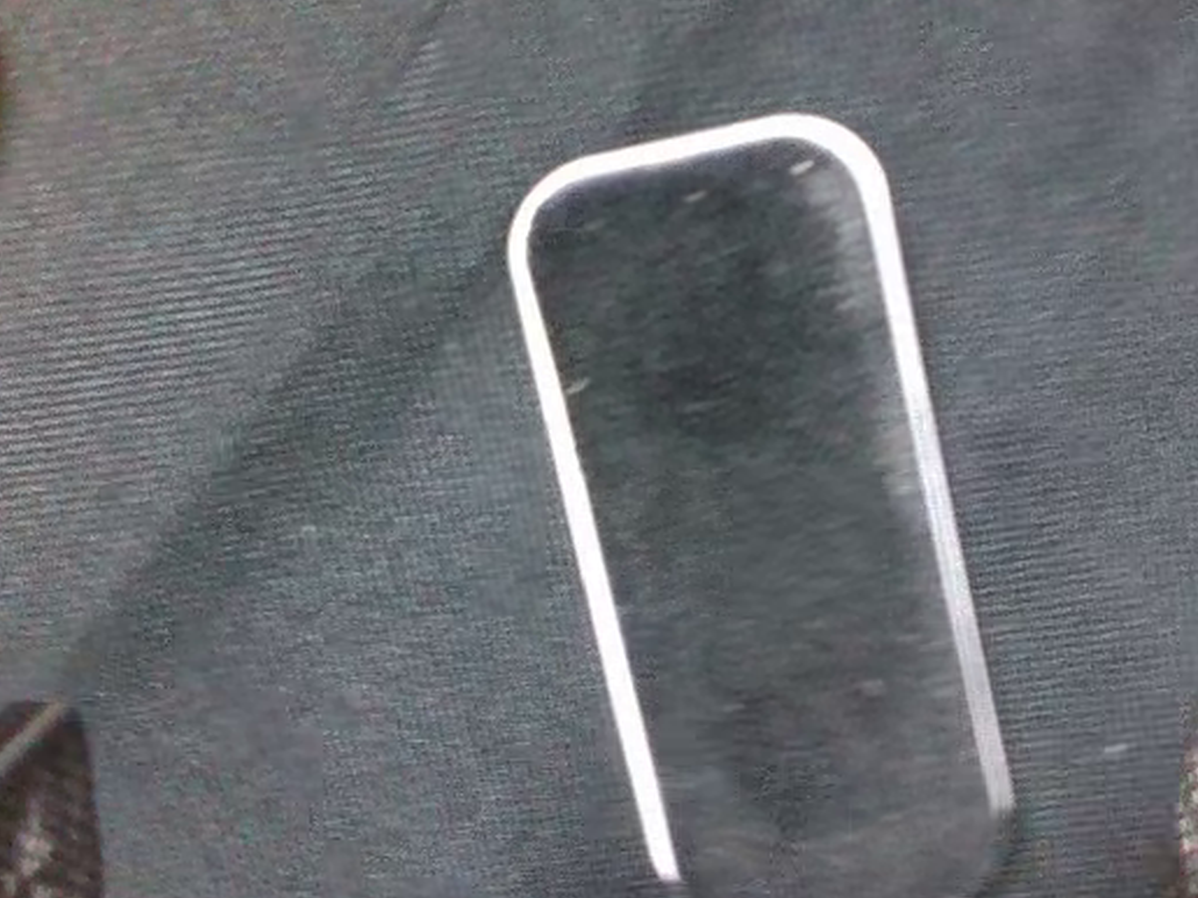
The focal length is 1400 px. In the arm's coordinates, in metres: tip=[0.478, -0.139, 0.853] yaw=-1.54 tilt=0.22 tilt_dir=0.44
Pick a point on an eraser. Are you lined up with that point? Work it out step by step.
Eraser: pixel (759, 515)
Spot straight below the gripper: (665, 494)
Error right in the picture ≈ 0.016 m
Error up in the picture ≈ -0.003 m
Picture right, in the arm's axes = (cos(yaw), sin(yaw)) = (cos(-1.54), sin(-1.54)) = (0.031, -1.000)
Picture up, in the arm's axes = (-sin(yaw), cos(yaw)) = (1.000, 0.031)
Move = error right × picture right + error up × picture up = 0.016 × (0.031, -1.000) + (-0.003) × (1.000, 0.031) = (-0.003, -0.016) m
Target = tip + move = (0.478, -0.139) + (-0.003, -0.016) = (0.475, -0.155) m
Length of the move = √((-0.003)² + (-0.016)²) = 0.016 m
Lined up (within 0.02 m)? 0.016 < 0.02, so yes
